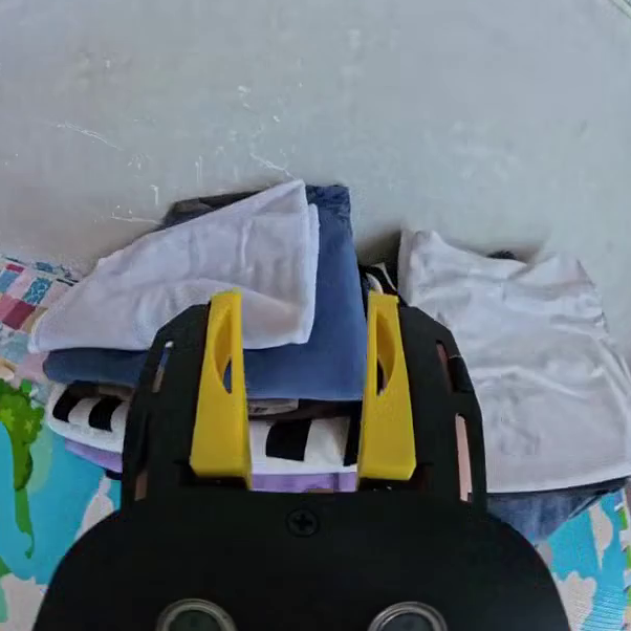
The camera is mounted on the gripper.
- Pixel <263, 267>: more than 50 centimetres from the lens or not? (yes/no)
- no
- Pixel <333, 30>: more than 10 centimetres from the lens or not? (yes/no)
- yes
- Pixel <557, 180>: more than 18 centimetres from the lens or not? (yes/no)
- yes
